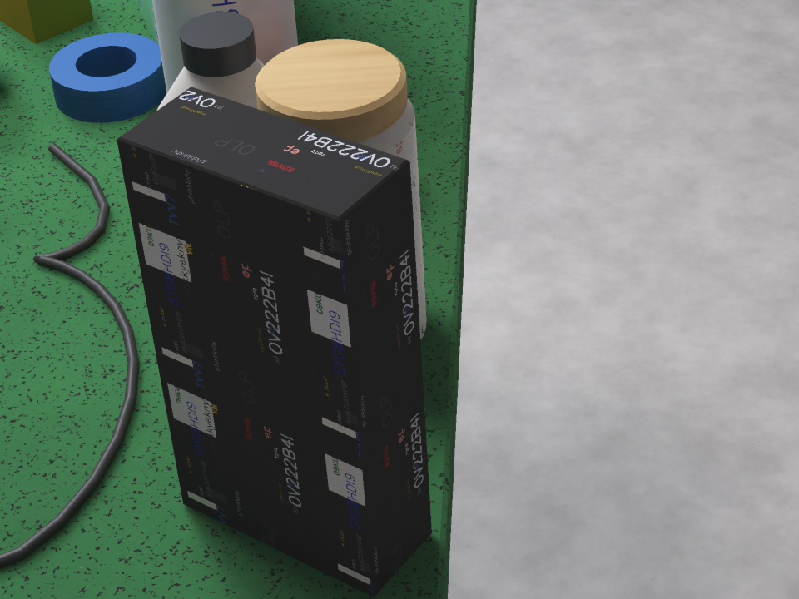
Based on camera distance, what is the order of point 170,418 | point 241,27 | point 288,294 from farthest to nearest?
point 241,27 > point 170,418 > point 288,294

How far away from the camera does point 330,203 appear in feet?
1.725

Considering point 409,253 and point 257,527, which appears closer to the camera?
point 409,253

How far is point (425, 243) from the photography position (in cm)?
79.1

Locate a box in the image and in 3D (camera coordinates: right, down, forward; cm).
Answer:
(285, 330), at (-3.7, 1.0, 56.5)

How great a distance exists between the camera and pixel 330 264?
533 mm

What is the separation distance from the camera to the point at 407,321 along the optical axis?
0.576m

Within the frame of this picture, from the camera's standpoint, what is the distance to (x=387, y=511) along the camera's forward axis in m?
0.609

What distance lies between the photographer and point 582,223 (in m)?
2.023

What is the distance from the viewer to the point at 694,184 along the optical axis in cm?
207.4

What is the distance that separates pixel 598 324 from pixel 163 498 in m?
1.245

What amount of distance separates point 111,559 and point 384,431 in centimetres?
12.8

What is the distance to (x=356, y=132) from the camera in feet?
2.119

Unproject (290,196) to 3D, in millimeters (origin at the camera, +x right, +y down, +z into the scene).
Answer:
(-33, -32, 530)

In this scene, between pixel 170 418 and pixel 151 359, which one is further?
pixel 151 359

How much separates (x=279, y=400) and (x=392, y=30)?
1.325 feet

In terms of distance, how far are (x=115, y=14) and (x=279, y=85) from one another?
1.151 ft

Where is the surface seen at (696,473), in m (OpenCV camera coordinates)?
(0.289, 0.170, 1.686)
